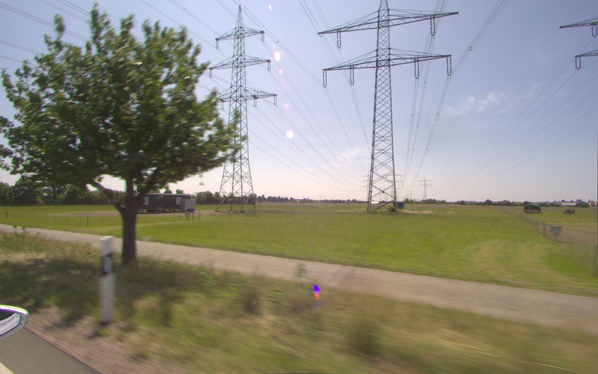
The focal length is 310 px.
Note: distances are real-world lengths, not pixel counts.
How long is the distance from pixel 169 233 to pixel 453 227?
72.7ft

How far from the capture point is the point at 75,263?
23.6 feet

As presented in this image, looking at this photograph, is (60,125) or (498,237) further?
(498,237)

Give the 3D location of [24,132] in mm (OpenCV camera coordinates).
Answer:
(-6284, -1316, 6987)

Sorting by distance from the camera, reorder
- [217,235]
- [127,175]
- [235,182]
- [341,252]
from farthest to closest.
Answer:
[235,182] > [217,235] > [341,252] > [127,175]

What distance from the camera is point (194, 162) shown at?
8586mm

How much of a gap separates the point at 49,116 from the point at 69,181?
1.48 metres

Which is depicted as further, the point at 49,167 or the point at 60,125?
the point at 49,167

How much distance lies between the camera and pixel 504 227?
2814 cm

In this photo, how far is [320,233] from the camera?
2048 cm

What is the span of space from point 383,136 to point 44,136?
52.4 m

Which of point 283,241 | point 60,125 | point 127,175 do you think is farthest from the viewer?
point 283,241

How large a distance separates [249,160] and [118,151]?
5844 cm

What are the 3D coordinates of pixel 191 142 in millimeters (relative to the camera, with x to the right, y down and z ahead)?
(-2719, -1215, 7664)

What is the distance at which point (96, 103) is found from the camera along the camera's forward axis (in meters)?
7.19

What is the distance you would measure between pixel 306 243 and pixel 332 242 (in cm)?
152

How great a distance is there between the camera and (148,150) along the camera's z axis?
740cm

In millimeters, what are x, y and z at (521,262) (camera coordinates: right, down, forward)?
(9043, 2745, 12471)

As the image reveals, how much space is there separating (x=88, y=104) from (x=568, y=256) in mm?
17679

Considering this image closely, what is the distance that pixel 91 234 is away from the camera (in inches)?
790

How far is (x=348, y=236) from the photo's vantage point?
19.1m

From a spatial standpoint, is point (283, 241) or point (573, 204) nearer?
point (283, 241)

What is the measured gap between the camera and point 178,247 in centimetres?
1513
